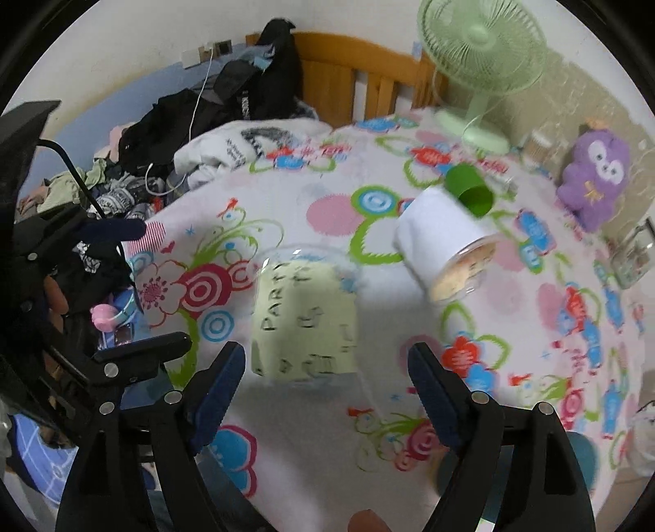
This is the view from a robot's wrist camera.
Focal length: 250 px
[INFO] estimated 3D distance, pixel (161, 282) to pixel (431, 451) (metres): 0.272
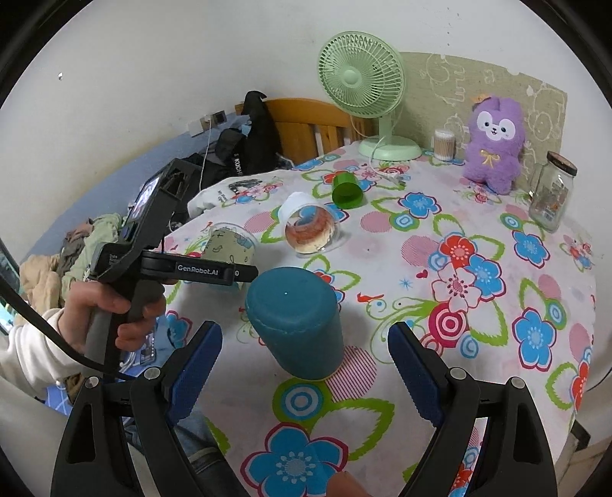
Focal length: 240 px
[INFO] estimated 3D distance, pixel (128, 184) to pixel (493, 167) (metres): 1.618
